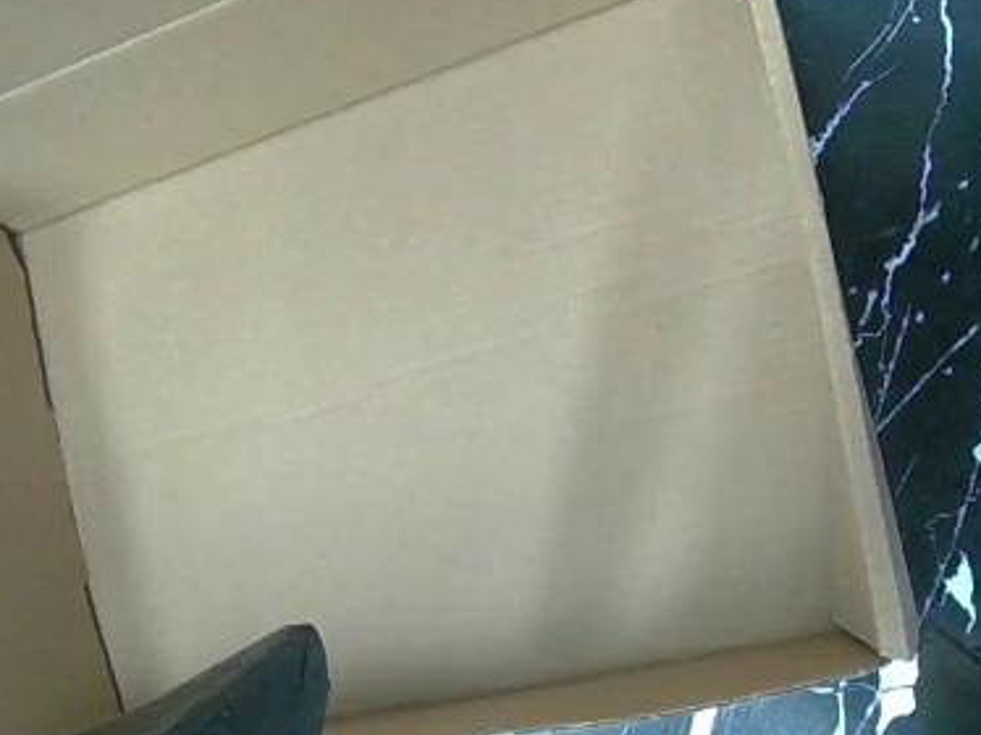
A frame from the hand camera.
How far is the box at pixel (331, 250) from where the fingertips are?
It's 0.198 m.
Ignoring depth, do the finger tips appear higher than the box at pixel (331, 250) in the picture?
No.
